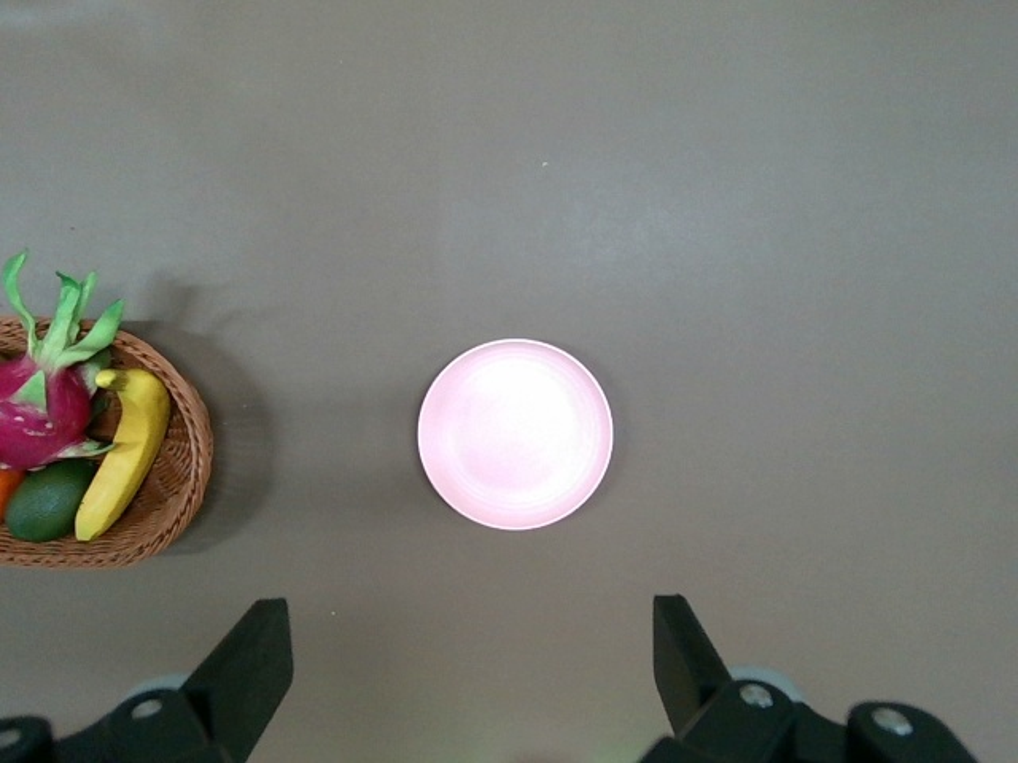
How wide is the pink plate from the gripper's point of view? 0.197m
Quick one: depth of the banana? 0.598m
